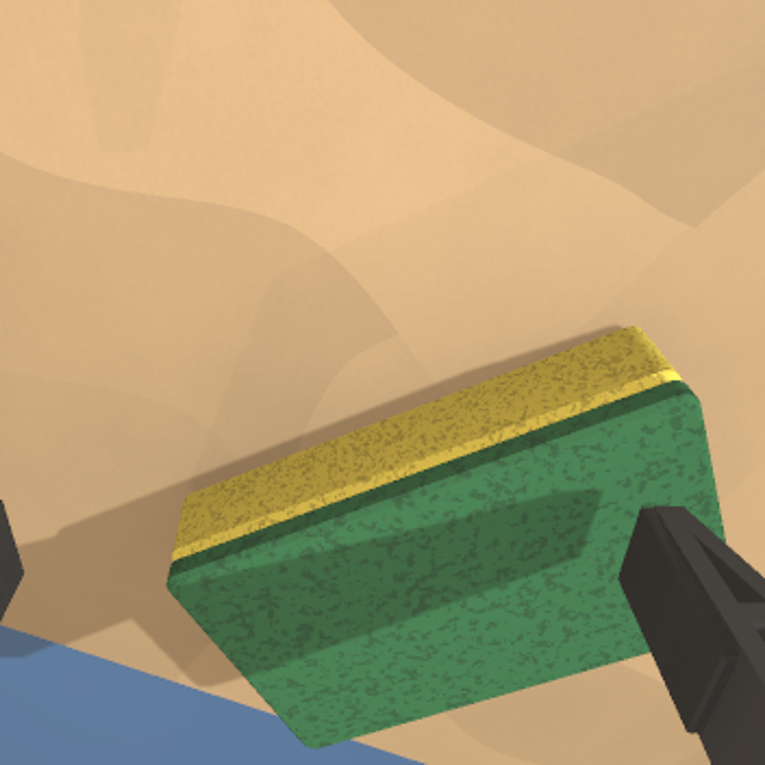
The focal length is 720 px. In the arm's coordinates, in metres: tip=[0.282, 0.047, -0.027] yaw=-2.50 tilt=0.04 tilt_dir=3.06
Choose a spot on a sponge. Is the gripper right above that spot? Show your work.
Sponge: pixel (446, 542)
Going straight down, the gripper lands at: (320, 424)
Gap right in the picture ≈ 0.022 m
Gap up in the picture ≈ -0.008 m
Picture right, in the arm's axes = (cos(yaw), sin(yaw)) = (cos(-2.50), sin(-2.50)) = (-0.801, -0.598)
Picture up, in the arm's axes = (-sin(yaw), cos(yaw)) = (0.598, -0.801)
Move = gap right × picture right + gap up × picture up = 0.022 × (-0.801, -0.598) + (-0.008) × (0.598, -0.801) = (-0.022, -0.007) m
Goal = tip + move = (0.282, 0.047) + (-0.022, -0.007) = (0.260, 0.040) m
Length of the move = √((-0.022)² + (-0.007)²) = 0.023 m
Lined up (within 0.02 m)? 0.023 ≥ 0.02, so no
